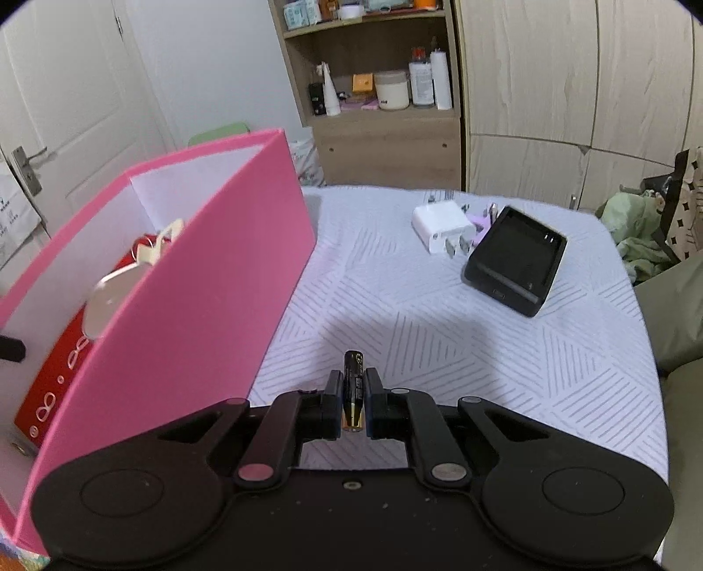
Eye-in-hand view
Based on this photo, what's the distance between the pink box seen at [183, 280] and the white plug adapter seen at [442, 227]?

19.8cm.

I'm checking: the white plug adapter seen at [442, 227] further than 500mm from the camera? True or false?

False.

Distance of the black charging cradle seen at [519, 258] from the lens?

22.0cm.

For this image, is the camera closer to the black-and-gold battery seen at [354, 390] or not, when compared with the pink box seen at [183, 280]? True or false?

True.

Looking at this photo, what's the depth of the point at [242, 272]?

18.6cm.

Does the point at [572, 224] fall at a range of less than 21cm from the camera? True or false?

False.

